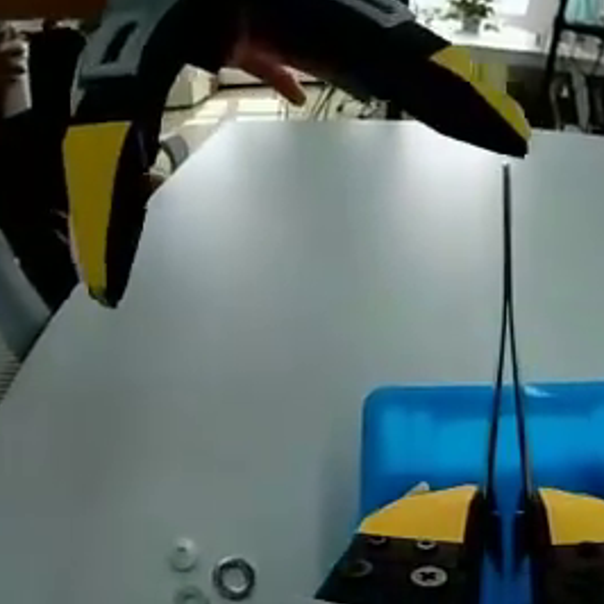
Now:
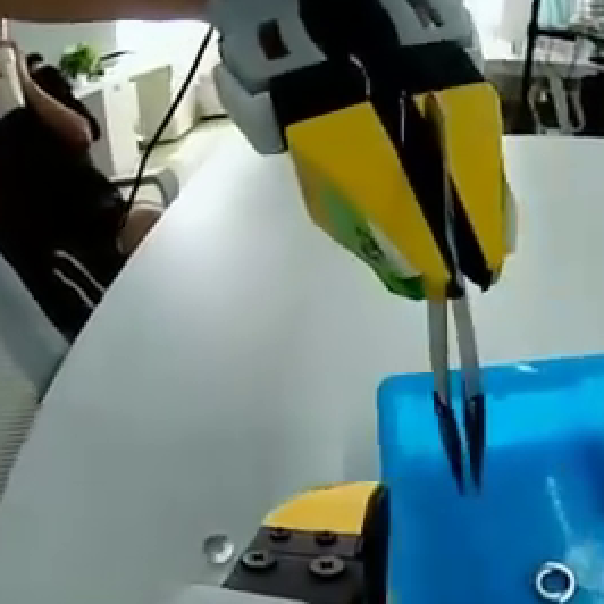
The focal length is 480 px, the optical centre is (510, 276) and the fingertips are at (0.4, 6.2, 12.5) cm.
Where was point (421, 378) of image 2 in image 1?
[416, 391]
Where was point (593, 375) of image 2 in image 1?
out of view
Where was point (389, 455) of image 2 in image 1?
[372, 470]
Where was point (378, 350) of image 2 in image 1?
[372, 354]
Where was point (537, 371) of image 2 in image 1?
[546, 394]
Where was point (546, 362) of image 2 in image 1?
[556, 385]
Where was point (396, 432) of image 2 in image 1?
[383, 447]
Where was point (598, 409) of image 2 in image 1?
out of view
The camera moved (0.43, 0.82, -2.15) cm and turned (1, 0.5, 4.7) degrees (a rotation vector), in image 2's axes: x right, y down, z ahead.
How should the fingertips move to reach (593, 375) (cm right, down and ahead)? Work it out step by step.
In image 1: out of view, so can't triangulate
Estimated depth ≈ 22.8 cm
Right of the camera ≈ 4.1 cm
Down from the camera ≈ 4.8 cm
Offset = (right, down, depth) - fingertips = (4.1, 4.8, 22.8) - (0.4, 6.2, 12.5) = (3.7, -1.4, 10.3) cm
Would closing now pinch that exact spot? no
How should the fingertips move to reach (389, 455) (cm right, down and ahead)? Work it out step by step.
In image 1: (372, 470)
Lens distortion: too large to triangulate
Estimated depth ≈ 17.8 cm
Right of the camera ≈ -4.8 cm
Down from the camera ≈ 7.1 cm
Offset = (right, down, depth) - fingertips = (-4.8, 7.1, 17.8) - (0.4, 6.2, 12.5) = (-5.2, 0.9, 5.3) cm
Would closing now pinch that exact spot? no
